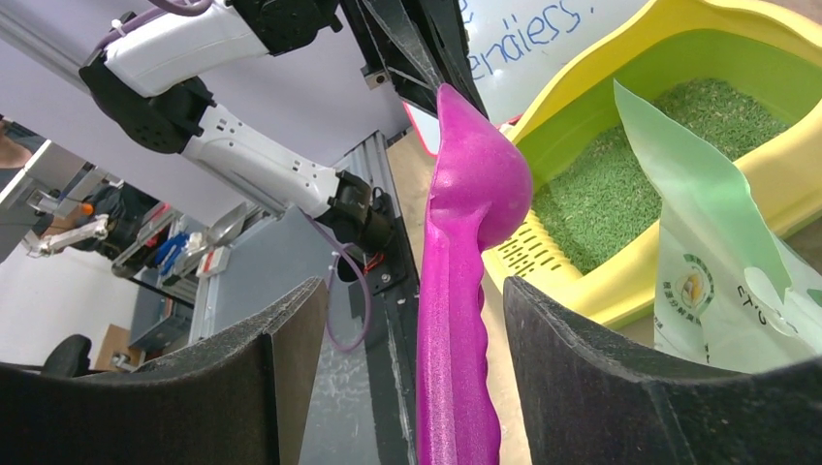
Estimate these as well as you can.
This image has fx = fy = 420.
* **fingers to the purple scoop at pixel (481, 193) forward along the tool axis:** 1.9 centimeters
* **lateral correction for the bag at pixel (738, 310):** right
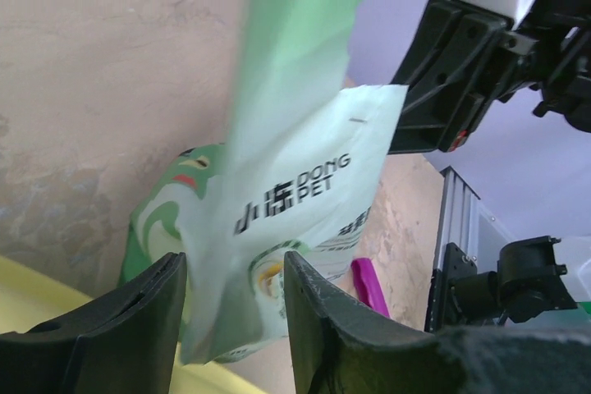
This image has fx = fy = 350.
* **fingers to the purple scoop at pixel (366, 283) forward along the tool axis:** 12.7 centimeters
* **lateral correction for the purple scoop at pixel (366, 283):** right
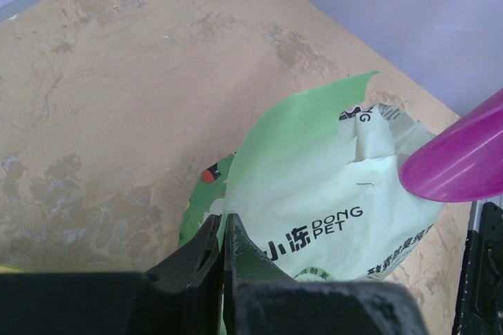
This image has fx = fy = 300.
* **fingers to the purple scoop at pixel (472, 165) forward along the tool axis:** 2.9 centimeters
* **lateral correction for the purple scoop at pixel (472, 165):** right
